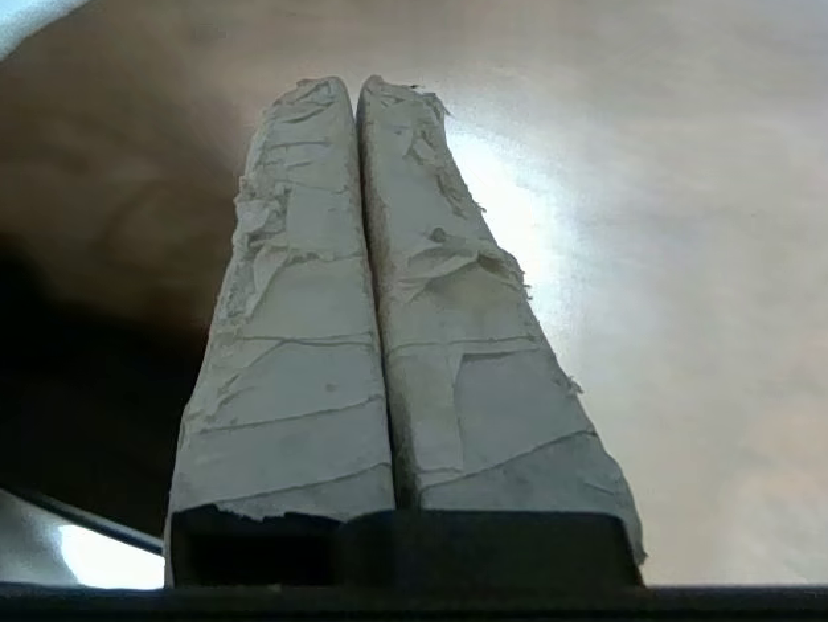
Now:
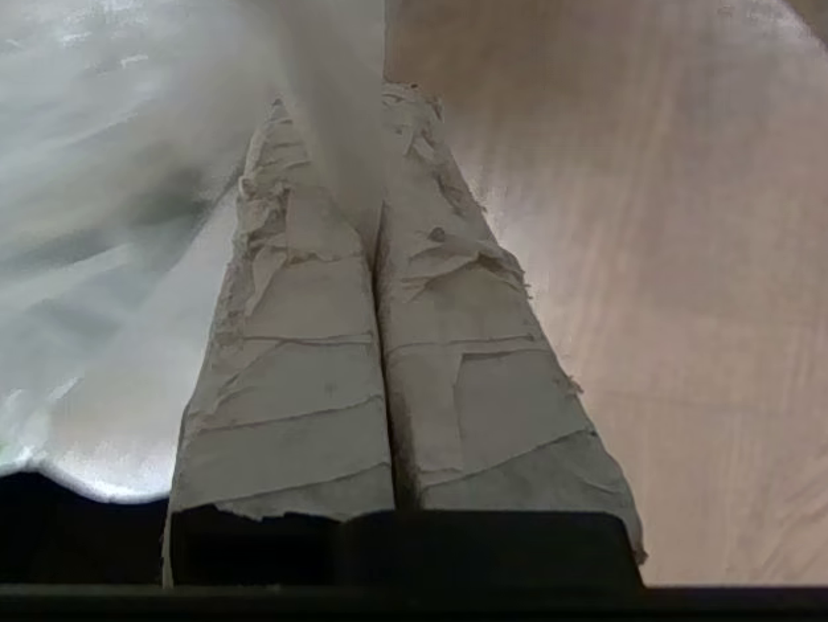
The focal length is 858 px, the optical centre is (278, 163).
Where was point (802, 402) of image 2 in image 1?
[780, 196]
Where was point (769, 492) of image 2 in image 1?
[771, 302]
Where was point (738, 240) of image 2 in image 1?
[673, 31]
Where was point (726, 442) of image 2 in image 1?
[715, 254]
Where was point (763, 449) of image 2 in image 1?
[754, 255]
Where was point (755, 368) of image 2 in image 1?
[724, 167]
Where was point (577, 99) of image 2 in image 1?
out of view
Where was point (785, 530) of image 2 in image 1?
[797, 341]
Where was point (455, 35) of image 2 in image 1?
out of view
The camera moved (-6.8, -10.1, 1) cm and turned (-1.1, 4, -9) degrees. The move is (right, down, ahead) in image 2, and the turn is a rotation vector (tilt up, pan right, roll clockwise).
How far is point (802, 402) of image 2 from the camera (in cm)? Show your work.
Match in image 1: (780, 196)
Lens distortion: small
With the camera's turn undone = (780, 196) rotated by (1.1, -4, 9) degrees = (693, 249)
Disparity in y = 249 - 402 = -153 px
Pixels from centre = 249 - 163 = 86 px
Depth = (focal length * move down - pixels from centre * move ahead) / disparity = (858 * (-10.1) - 86 * 1) / (-153) = (-8665.8 - 86) / (-153) = -8751.8 / (-153) = 57.2 cm
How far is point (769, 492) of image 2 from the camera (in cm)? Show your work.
Match in image 1: (771, 302)
Lens distortion: small
With the camera's turn undone = (771, 302) rotated by (1.1, -4, 9) degrees = (668, 348)
Disparity in y = 348 - 492 = -144 px
Pixels from centre = 348 - 163 = 185 px
Depth = (focal length * move down - pixels from centre * move ahead) / disparity = (858 * (-10.1) - 185 * 1) / (-144) = (-8665.8 - 185) / (-144) = -8850.8 / (-144) = 61.5 cm
